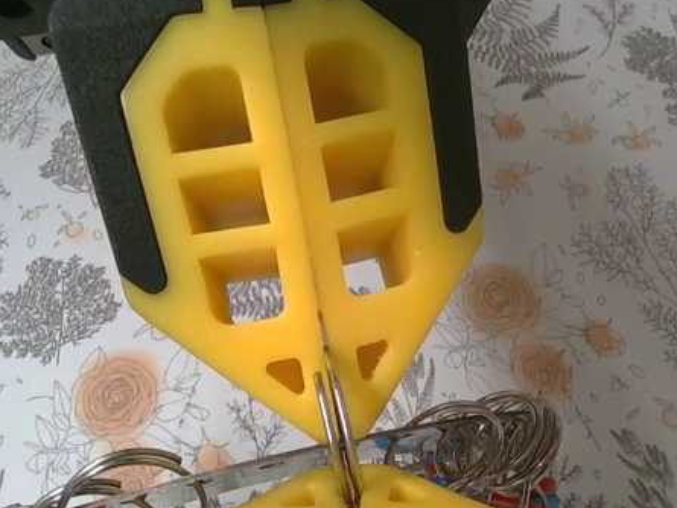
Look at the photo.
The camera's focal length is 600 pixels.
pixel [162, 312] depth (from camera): 8.1 cm
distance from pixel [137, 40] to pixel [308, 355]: 4.8 cm
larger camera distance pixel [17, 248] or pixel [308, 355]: pixel [17, 248]
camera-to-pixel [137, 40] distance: 7.6 cm
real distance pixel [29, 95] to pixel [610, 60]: 37.4 cm
